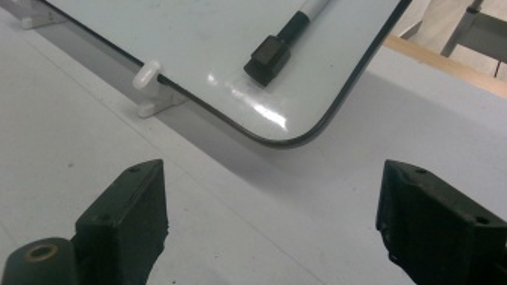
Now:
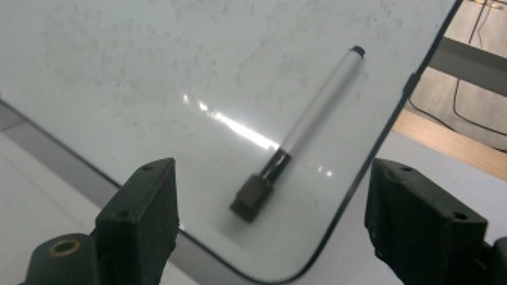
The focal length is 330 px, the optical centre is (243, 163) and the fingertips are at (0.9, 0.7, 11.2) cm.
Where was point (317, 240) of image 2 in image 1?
[330, 100]
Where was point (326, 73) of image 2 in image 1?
out of view
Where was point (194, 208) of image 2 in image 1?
[209, 76]
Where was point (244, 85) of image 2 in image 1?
out of view
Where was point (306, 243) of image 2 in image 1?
[319, 104]
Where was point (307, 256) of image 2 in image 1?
[320, 116]
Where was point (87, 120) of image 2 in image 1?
[113, 6]
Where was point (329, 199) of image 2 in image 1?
[345, 62]
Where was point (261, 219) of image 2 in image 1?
[275, 83]
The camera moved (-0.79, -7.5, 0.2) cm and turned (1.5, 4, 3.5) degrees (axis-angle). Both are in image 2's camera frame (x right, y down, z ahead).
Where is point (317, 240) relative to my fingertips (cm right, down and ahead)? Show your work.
Match in image 1: (330, 100)
Lens distortion: small
Corrected for the turn = (330, 100) rotated by (-1.5, -4, -3.5) degrees = (302, 105)
Parallax in y = 105 - 240 = -135 px
Pixels from centre = 105 - 163 = -58 px
Depth = (focal length · move down - pixels from centre · move ahead) / parallax = (330 · (-7.5) - (-58) · 0.2) / (-135) = (-2475 - (-11.6)) / (-135) = -2463.4 / (-135) = 18.2 cm
Right of the camera = (x - centre x) · depth / focal length = (317 - 243) · 18.2 / 330 = 4.1 cm
Down from the camera = (y - centre y) · depth / focal length = (240 - 163) · 18.2 / 330 = 4.2 cm
Offset = (right, down, depth) - fingertips = (4.1, 4.2, 18.2) - (0.9, 0.7, 11.2) = (3.2, 3.5, 7.0) cm
Would the fingertips close on that exact spot? no
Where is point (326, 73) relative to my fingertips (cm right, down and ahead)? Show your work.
Match in image 1: out of view, so can't triangulate
Depth by eye ≈ 20.1 cm
Right of the camera = (x - centre x) · depth / focal length = (326 - 243) · 20.1 / 330 = 5.1 cm
Down from the camera = (y - centre y) · depth / focal length = (73 - 163) · 20.1 / 330 = -5.5 cm
Offset = (right, down, depth) - fingertips = (5.1, -5.5, 20.1) - (0.9, 0.7, 11.2) = (4.2, -6.2, 8.9) cm
Would the fingertips close on that exact spot? no
